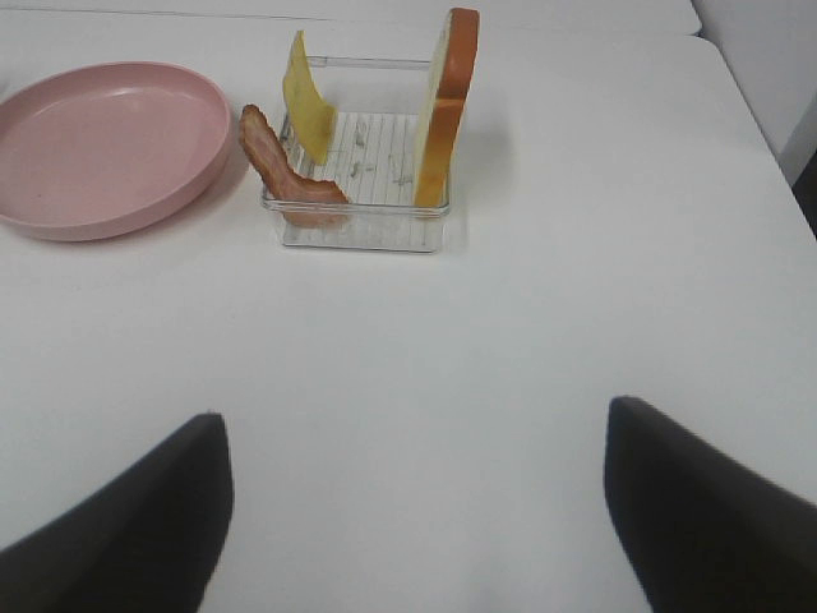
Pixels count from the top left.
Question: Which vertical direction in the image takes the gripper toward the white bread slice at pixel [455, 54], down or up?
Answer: up

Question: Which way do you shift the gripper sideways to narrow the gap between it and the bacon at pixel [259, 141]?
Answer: left

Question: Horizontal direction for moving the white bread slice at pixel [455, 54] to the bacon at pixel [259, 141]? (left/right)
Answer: left

